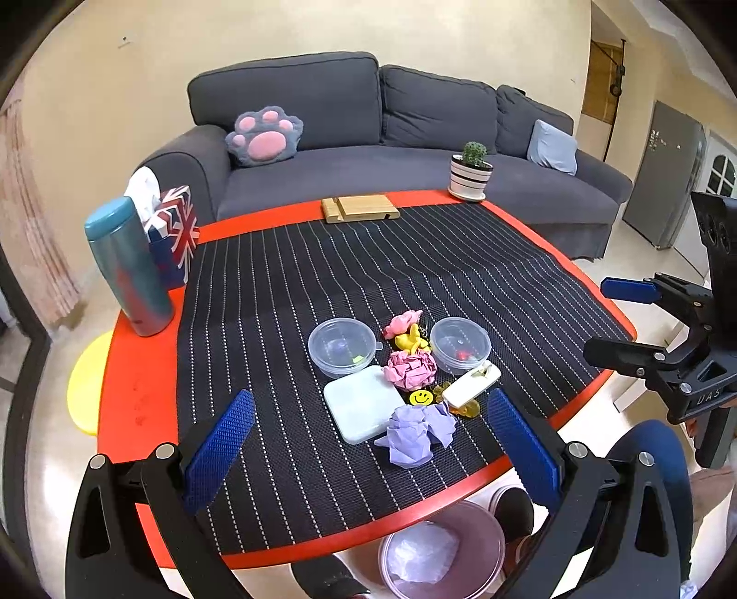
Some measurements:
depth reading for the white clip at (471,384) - 9.2in
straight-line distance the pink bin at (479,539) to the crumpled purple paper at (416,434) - 17.4in
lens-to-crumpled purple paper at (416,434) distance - 6.7in
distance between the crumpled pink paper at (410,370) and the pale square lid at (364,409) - 1.9in
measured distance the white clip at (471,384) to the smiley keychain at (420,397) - 1.9in
